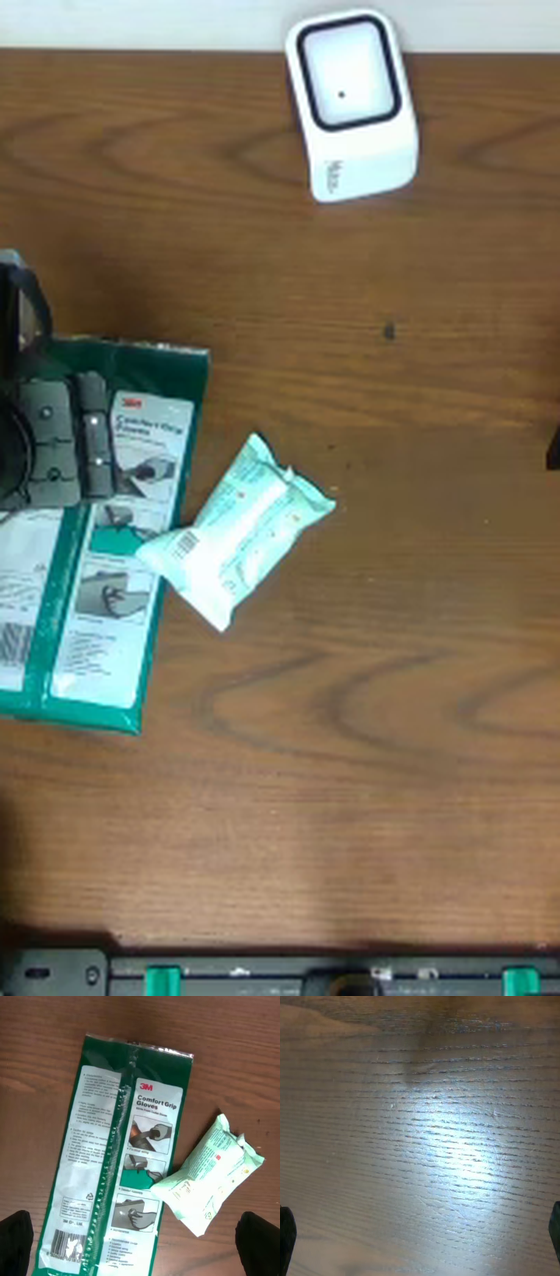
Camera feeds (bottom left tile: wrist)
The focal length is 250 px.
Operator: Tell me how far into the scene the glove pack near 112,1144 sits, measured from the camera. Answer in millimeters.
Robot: It's roughly 293 mm from the lens.
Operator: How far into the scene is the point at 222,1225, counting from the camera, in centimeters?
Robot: I'd say 31.7 cm.
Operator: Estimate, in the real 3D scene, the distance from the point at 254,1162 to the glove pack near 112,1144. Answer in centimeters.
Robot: About 16.9 cm, straight-line.
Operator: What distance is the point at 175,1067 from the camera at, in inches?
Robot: Looks like 12.5 in.
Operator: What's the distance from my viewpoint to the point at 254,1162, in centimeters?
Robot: About 30.4 cm.
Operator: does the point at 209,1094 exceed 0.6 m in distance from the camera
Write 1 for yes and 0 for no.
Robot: 0
